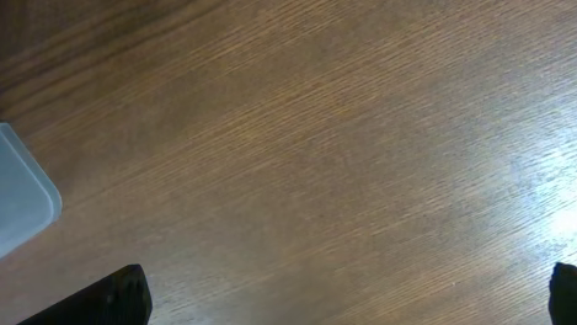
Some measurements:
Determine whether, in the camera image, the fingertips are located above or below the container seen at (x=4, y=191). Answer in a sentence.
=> In the camera image, the fingertips are below the container seen at (x=4, y=191).
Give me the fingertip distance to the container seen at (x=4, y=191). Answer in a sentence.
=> Distance from the claw tips to the container is estimated at 11.8in.
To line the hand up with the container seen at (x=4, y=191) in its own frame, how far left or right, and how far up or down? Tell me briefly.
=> You'd move 9.4in to the left and 3.0in down.
